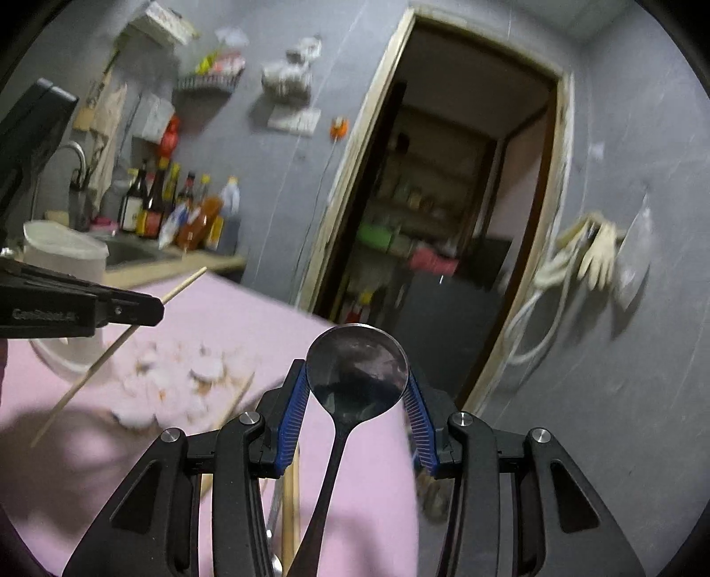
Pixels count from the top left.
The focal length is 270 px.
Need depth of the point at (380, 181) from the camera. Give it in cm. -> 198.4 centimeters
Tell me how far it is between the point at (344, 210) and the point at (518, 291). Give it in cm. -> 66.4 centimeters
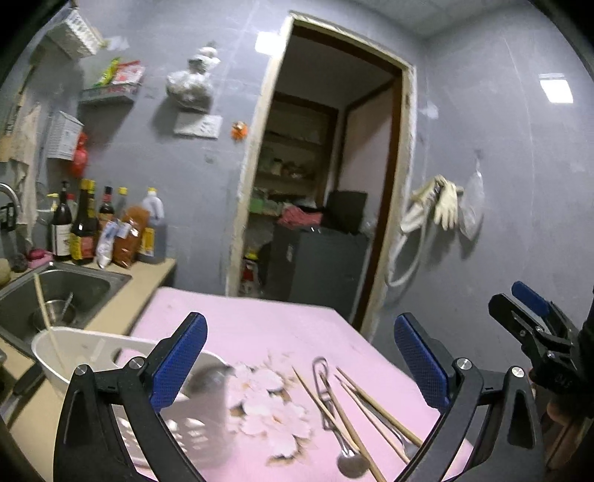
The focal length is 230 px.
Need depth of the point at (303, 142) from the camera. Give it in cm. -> 205.3 centimeters
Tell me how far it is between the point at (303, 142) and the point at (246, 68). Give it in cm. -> 144.3 centimeters
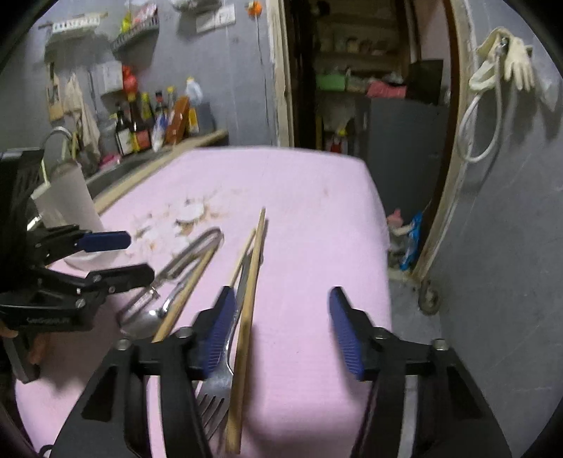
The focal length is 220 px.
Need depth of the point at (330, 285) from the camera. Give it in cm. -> 17.4 centimeters
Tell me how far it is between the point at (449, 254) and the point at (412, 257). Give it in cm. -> 26.5 centimeters
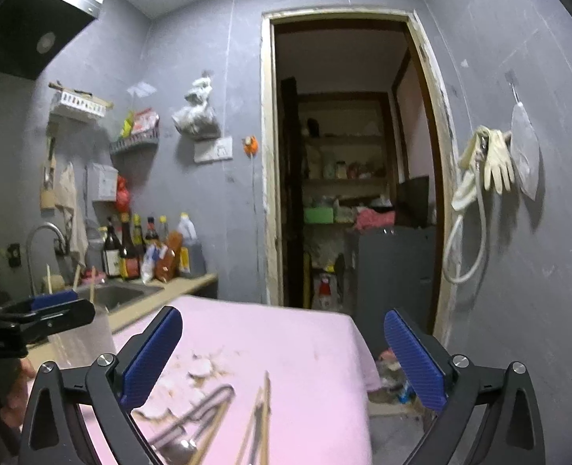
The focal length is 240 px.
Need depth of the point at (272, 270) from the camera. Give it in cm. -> 92.3 centimeters
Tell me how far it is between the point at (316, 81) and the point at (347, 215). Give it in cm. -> 126.5 centimeters
